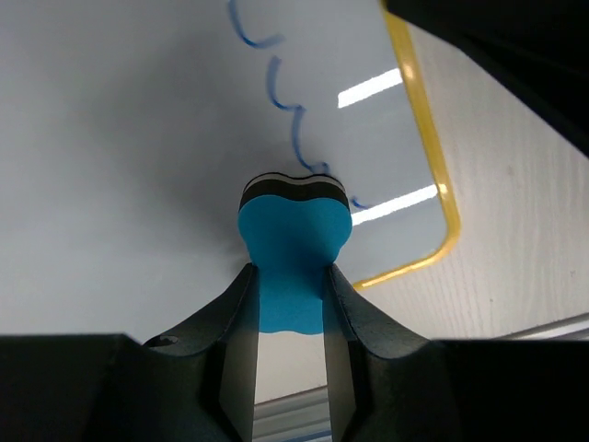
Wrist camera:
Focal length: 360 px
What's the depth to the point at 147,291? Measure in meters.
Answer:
0.181
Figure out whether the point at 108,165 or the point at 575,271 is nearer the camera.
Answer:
point at 108,165
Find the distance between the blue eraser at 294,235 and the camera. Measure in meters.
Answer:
0.134
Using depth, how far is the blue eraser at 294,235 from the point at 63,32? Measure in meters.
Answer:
0.097
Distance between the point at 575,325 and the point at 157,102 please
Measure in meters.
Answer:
0.251
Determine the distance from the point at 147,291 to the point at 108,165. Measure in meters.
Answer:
0.072
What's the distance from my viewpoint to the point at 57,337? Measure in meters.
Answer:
0.035
